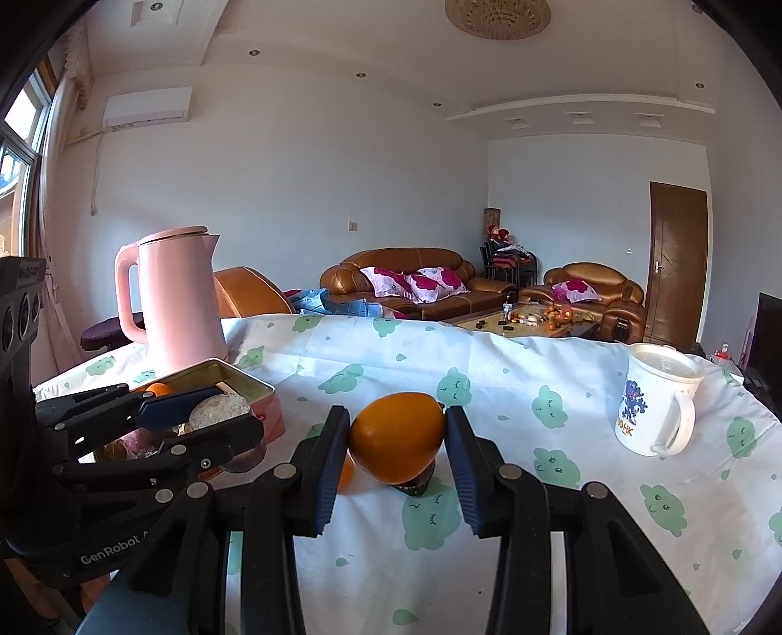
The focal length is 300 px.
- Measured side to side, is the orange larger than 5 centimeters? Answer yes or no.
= no
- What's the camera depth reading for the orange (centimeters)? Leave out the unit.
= 10.6
